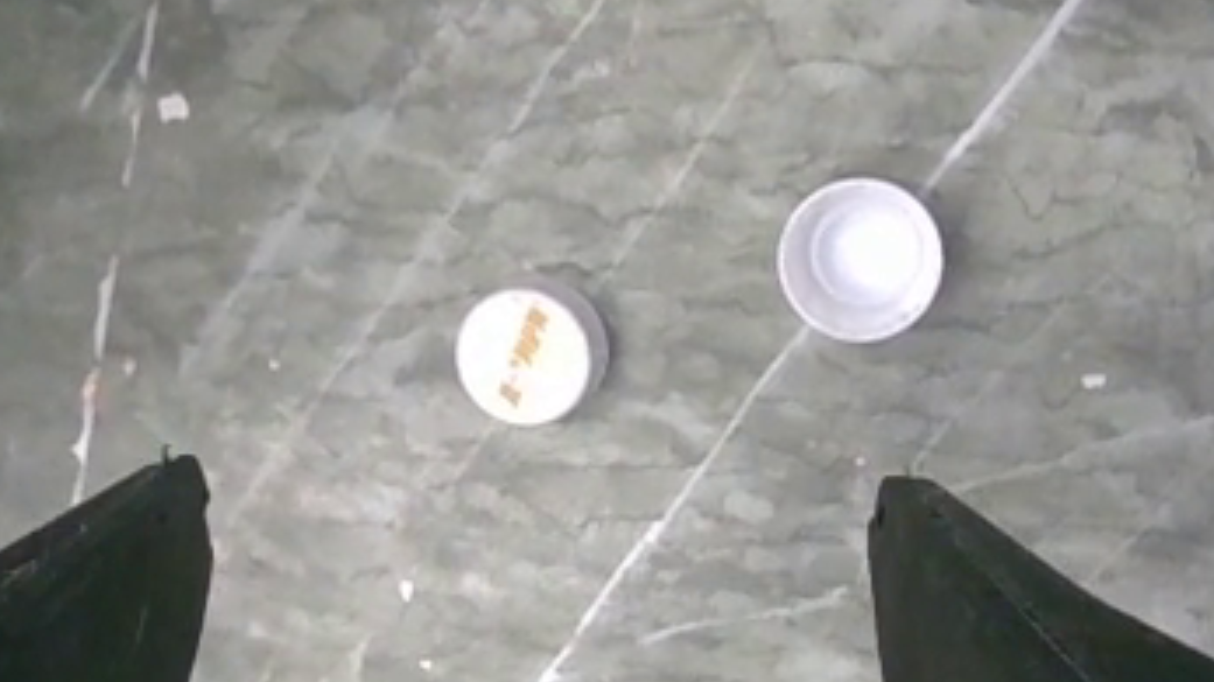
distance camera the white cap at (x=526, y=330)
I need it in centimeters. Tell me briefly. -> About 31.1 centimeters from the camera.
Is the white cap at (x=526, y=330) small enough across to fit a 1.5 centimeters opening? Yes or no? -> no
